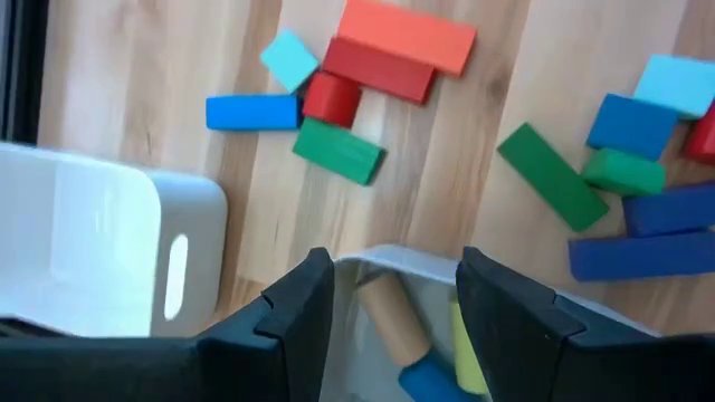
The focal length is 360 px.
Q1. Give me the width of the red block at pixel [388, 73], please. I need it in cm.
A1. 2.4

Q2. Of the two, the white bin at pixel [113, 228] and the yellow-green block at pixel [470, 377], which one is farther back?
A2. white bin

